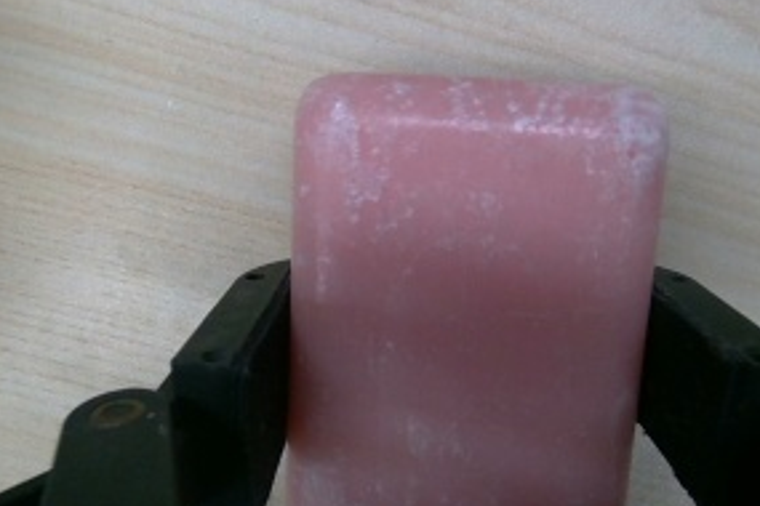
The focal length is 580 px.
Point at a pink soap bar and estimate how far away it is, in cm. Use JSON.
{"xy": [481, 182], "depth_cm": 7.1}
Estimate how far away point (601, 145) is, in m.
0.069
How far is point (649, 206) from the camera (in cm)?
7.1
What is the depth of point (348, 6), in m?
0.106
